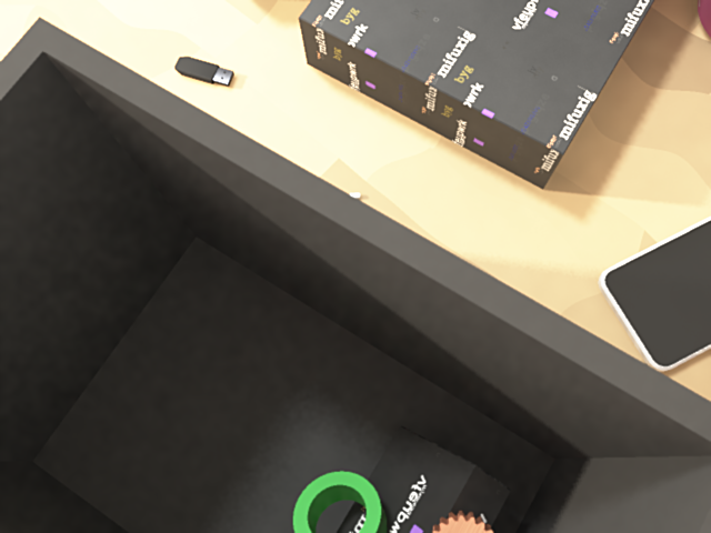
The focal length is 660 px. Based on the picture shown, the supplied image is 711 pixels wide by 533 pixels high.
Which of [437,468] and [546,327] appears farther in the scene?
[437,468]

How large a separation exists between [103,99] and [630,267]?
13.29 inches

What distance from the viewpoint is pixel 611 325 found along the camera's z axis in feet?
1.42

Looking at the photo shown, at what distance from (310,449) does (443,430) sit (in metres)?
0.09

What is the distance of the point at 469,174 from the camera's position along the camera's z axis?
0.47m

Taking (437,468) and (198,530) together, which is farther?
(198,530)

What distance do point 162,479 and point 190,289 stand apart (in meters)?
0.12

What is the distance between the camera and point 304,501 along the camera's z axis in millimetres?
356

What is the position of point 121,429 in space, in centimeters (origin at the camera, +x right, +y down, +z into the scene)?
(-15.0, 10.5, 42.4)

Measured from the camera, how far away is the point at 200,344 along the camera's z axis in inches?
17.22

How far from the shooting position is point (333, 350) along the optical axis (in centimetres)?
43.3

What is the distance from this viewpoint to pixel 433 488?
348 millimetres

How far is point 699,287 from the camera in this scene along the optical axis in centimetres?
43.0

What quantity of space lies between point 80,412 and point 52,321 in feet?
0.32

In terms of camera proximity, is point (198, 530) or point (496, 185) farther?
point (496, 185)

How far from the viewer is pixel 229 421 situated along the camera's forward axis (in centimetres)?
42.3

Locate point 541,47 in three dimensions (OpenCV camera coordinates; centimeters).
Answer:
(12.2, -14.3, 43.1)

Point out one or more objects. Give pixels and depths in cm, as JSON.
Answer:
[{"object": "USB stick", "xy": [203, 71], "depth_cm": 49.2}]
